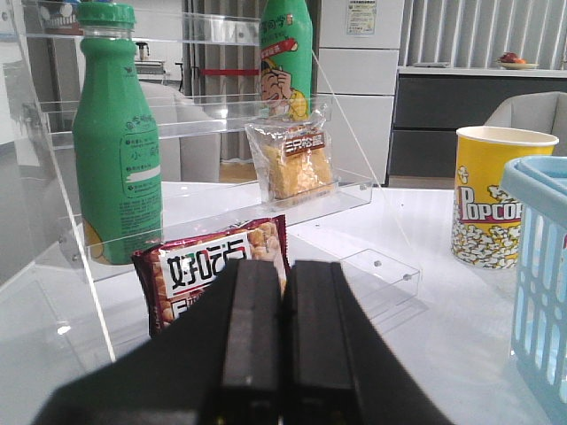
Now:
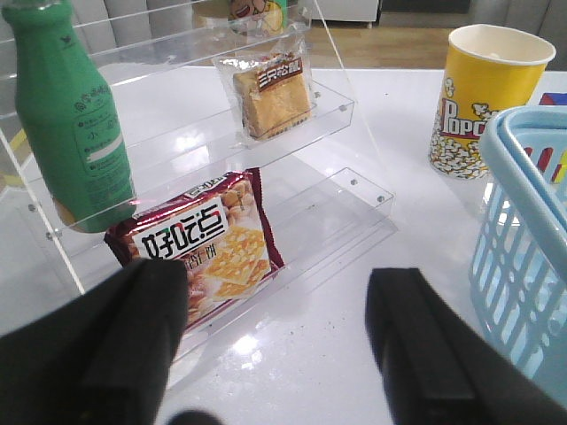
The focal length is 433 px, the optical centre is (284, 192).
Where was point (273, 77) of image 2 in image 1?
[298, 146]
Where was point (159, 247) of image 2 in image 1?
[183, 272]
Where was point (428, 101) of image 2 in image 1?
[443, 210]
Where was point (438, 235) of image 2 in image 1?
[471, 315]
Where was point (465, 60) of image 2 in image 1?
[476, 147]
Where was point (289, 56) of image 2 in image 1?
[313, 129]
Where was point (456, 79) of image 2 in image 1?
[469, 165]
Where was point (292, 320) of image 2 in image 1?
hidden
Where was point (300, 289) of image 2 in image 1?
hidden
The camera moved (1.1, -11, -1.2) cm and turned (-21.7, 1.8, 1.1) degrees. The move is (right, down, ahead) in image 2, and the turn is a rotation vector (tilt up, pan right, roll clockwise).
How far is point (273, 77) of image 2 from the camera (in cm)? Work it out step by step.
In image 1: (298, 146)
Lens distortion: small
Without the rotation = (298, 146) rotated by (21.7, -1.8, -1.1) degrees = (282, -36)
Shift in y = -36 - 77 = -113 px
Pixels from centre = -36 - 192 = -228 px
Depth = (focal length * move down - pixels from centre * move ahead) / shift = (433 * (-11) - (-228) * (-1.2)) / (-113) = (-4763 - 273.6) / (-113) = -5036.6 / (-113) = 44.6 cm
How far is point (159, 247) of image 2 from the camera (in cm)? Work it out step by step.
In image 1: (183, 272)
Lens distortion: small
Without the rotation = (183, 272) rotated by (21.7, -1.8, -1.1) degrees = (168, 108)
Shift in y = 108 - 247 = -139 px
Pixels from centre = 108 - 192 = -84 px
Depth = (focal length * move down - pixels from centre * move ahead) / shift = (433 * (-11) - (-84) * (-1.2)) / (-139) = (-4763 - 100.8) / (-139) = -4863.8 / (-139) = 35.0 cm
